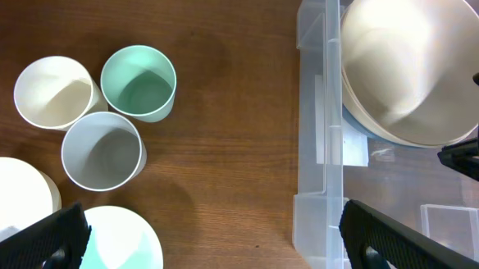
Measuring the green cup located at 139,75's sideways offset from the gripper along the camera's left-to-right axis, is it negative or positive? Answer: negative
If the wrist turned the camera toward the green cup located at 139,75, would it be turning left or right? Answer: left
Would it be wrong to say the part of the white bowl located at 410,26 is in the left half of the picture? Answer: yes
